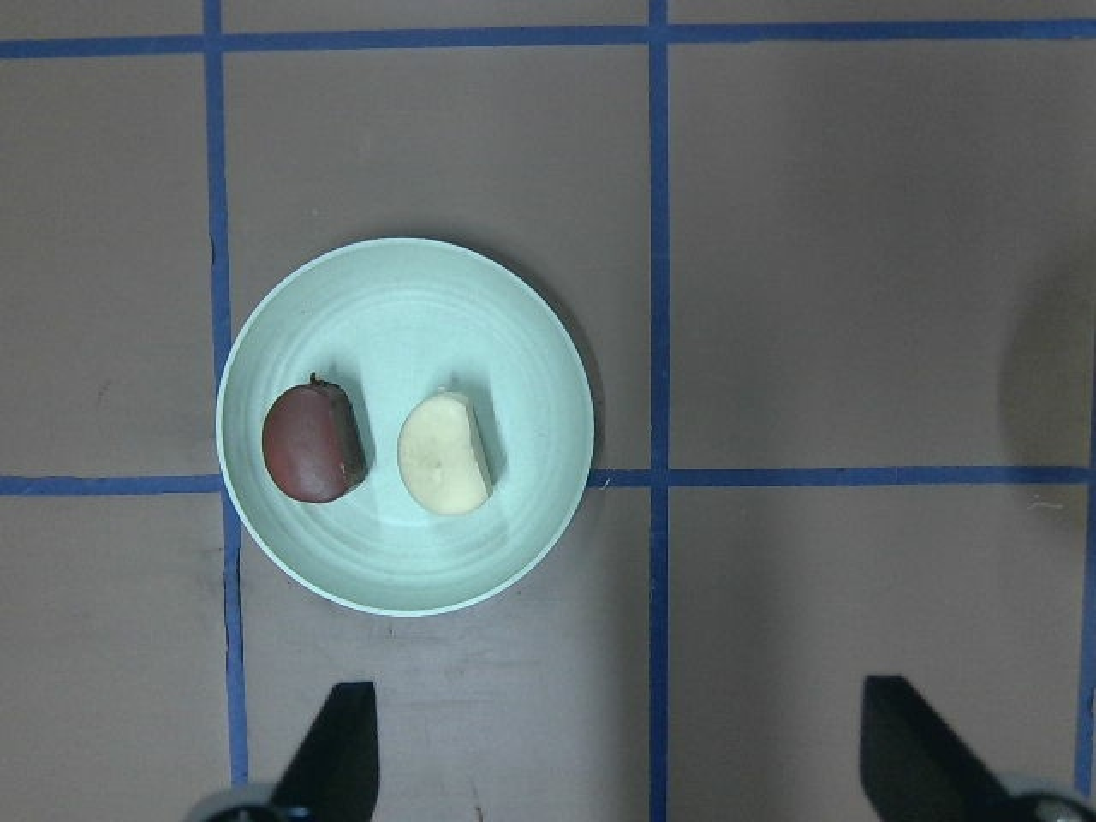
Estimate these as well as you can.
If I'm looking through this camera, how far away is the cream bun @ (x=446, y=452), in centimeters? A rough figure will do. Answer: Close to 40 cm.
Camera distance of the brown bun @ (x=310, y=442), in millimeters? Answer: It's 404 mm away.
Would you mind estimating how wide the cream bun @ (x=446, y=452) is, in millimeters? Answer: Roughly 43 mm.
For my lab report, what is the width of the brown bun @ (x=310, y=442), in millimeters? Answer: 50 mm or so.
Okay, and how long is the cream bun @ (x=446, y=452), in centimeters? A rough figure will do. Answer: I'd guess 6 cm.
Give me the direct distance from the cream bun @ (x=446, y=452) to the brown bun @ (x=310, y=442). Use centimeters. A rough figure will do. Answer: Roughly 7 cm in a straight line.
